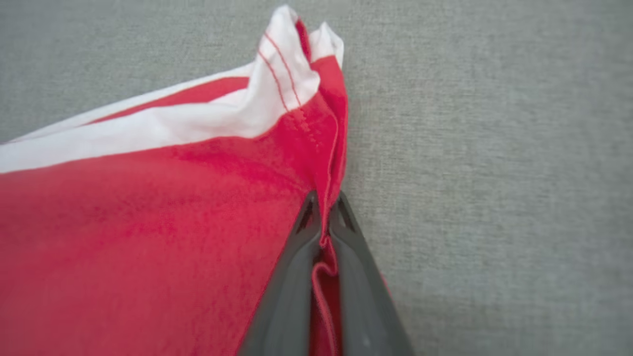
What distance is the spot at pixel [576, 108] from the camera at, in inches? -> Close to 4.0 in.
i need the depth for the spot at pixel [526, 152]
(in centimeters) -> About 9.8 cm from the camera.
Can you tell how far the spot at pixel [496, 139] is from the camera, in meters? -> That's 0.101 m.
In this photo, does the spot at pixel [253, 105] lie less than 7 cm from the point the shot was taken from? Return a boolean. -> False
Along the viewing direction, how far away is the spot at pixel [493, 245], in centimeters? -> 9.1 cm or so.
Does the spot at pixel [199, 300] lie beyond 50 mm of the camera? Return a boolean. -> True
